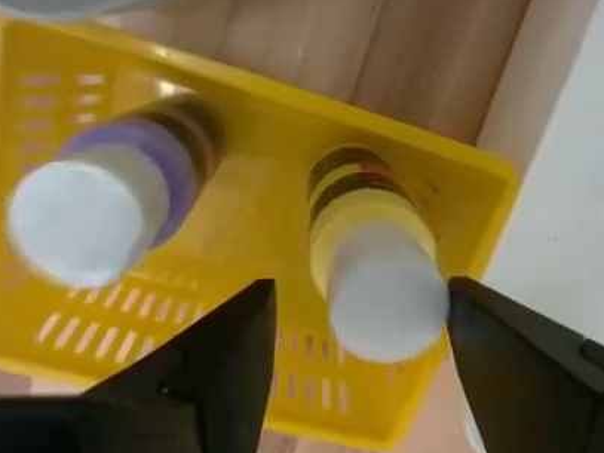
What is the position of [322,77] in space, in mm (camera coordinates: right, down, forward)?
(8, -57, 185)

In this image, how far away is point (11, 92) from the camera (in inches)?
5.41

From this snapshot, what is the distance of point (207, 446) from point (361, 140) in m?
0.148

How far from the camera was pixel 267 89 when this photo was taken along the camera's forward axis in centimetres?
13.1

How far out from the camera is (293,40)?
18.0 cm

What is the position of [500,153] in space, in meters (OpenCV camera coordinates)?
(0.080, -0.029, 0.190)

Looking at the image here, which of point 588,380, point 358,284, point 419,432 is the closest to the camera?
point 588,380

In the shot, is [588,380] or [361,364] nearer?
[588,380]

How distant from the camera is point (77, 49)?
0.157 metres

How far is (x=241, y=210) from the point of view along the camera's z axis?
0.201 meters

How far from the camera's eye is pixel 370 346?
0.096 m

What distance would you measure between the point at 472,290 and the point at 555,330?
0.021m

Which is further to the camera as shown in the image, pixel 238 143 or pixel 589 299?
pixel 589 299

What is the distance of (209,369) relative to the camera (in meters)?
0.065

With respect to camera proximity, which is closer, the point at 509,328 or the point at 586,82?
the point at 509,328

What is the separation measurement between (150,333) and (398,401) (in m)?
0.097

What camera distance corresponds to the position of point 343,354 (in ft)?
0.682

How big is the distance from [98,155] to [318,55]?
0.109 m

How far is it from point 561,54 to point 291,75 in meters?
0.105

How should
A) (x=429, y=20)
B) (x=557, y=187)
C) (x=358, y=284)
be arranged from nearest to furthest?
1. (x=358, y=284)
2. (x=429, y=20)
3. (x=557, y=187)

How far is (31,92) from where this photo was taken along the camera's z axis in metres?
0.145

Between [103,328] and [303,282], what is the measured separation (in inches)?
3.21

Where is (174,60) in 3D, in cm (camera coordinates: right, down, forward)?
(-3.4, -4.4, 12.8)
